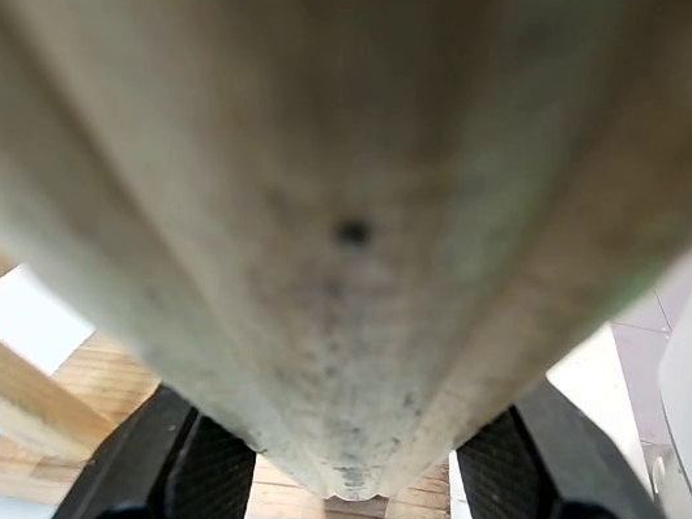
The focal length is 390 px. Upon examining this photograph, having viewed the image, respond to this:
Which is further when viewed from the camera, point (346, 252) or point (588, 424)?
point (588, 424)

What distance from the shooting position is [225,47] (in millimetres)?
31

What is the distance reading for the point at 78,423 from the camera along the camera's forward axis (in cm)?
17.9

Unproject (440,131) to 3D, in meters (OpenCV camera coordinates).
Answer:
(0.008, -0.010, 0.034)

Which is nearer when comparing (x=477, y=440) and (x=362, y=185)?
(x=362, y=185)

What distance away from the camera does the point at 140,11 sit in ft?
0.098

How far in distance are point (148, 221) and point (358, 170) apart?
0.021 m

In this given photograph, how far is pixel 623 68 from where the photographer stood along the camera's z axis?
33 millimetres

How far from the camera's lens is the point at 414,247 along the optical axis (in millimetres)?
39

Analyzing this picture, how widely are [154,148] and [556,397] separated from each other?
0.221ft

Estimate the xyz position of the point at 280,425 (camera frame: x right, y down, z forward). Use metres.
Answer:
(-0.011, 0.027, 0.062)

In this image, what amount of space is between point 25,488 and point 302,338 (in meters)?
0.247

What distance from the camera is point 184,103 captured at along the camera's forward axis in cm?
3.2

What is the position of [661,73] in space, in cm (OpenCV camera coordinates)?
(2.4, -1.4, 3.2)

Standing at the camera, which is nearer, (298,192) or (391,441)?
(298,192)

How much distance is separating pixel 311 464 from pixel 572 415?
0.156ft

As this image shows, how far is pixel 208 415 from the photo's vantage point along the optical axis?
6.3 centimetres

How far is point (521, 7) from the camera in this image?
0.030m

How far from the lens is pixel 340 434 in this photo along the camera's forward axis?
2.44 inches

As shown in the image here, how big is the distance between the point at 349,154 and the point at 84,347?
9.51 inches
